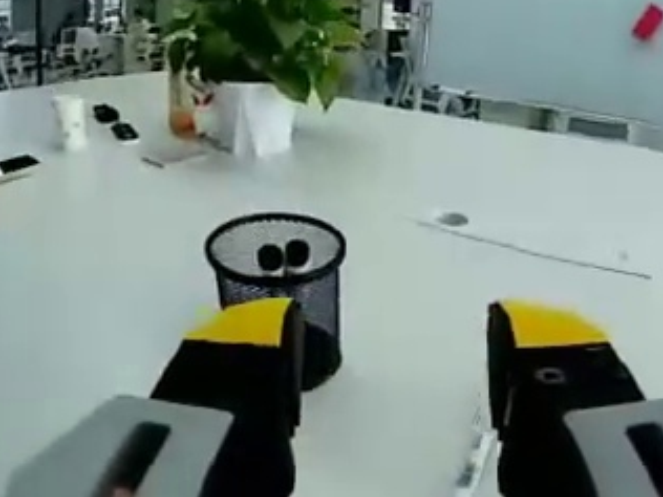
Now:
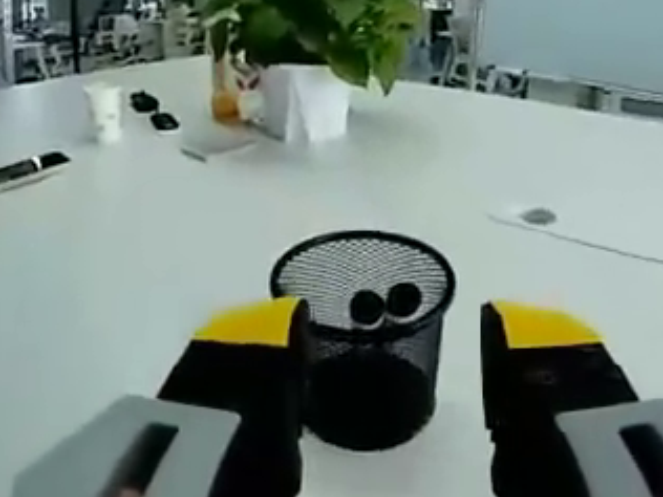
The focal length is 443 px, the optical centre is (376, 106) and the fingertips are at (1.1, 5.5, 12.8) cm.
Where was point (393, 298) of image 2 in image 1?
[289, 251]
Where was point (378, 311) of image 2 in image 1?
[279, 262]
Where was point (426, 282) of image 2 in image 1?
[328, 252]
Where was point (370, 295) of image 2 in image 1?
[272, 249]
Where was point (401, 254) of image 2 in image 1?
[311, 232]
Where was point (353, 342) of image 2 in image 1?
[263, 287]
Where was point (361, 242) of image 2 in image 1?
[279, 222]
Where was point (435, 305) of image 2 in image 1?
[328, 260]
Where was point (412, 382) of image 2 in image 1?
[318, 344]
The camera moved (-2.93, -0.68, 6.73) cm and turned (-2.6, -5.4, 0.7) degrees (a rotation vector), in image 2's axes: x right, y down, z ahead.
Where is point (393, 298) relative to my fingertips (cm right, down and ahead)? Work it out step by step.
Match in image 1: (289, 251)
Lens distortion: small
Corrected for the turn = (289, 251) rotated by (2.6, 5.4, -0.7) degrees = (334, 228)
Shift in y = 228 - 298 = -70 px
Pixels from centre = 228 - 106 = 122 px
Depth = (focal length · move down - pixels from centre · move ahead) / shift = (443 · (-0.68) - 122 · 6.73) / (-70) = (-301.24 - 821.06) / (-70) = -1122.3 / (-70) = 16.0 cm
Right of the camera ≈ 0.7 cm
Down from the camera ≈ 7.5 cm
Offset = (right, down, depth) - fingertips = (0.7, 7.5, 16.0) - (1.1, 5.5, 12.8) = (-0.4, 2.0, 3.2) cm
Is that point where the fingertips would close? no
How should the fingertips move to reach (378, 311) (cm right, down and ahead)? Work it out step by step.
Match in image 1: (279, 262)
Lens distortion: significant, but it mostly cancels in the depth
Corrected for the turn = (279, 262) rotated by (2.6, 5.4, -0.7) degrees = (325, 238)
Shift in y = 238 - 311 = -73 px
Pixels from centre = 238 - 106 = 132 px
Depth = (focal length · move down - pixels from centre · move ahead) / shift = (443 · (-0.68) - 132 · 6.73) / (-73) = (-301.24 - 888.36) / (-73) = -1189.6 / (-73) = 16.3 cm
Right of the camera ≈ 0.1 cm
Down from the camera ≈ 8.2 cm
Offset = (right, down, depth) - fingertips = (0.1, 8.2, 16.3) - (1.1, 5.5, 12.8) = (-1.0, 2.7, 3.5) cm
Is that point where the fingertips would close? no
